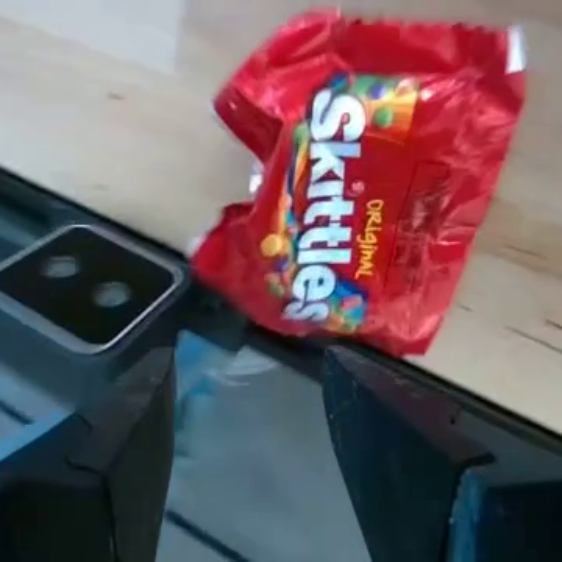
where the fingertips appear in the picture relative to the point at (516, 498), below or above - Above.
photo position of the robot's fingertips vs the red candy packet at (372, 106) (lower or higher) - Lower.
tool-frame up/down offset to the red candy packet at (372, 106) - Up: 5.2 cm.
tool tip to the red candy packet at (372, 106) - 6.2 cm.
